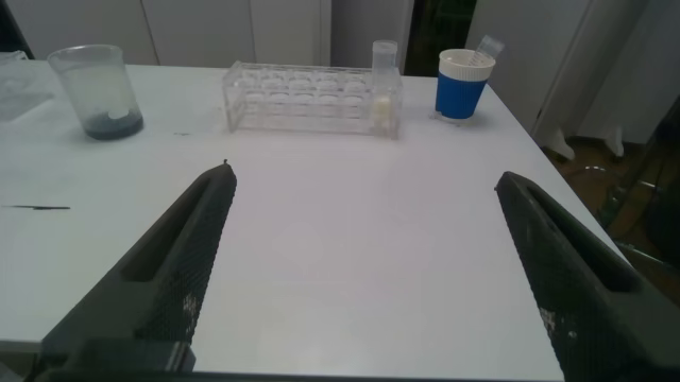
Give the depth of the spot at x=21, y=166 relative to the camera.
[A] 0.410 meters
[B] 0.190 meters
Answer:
[A]
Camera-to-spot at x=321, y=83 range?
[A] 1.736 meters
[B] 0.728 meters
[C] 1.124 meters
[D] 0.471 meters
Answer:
[D]
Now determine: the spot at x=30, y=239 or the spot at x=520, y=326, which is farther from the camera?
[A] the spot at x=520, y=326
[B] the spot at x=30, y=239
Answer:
[B]
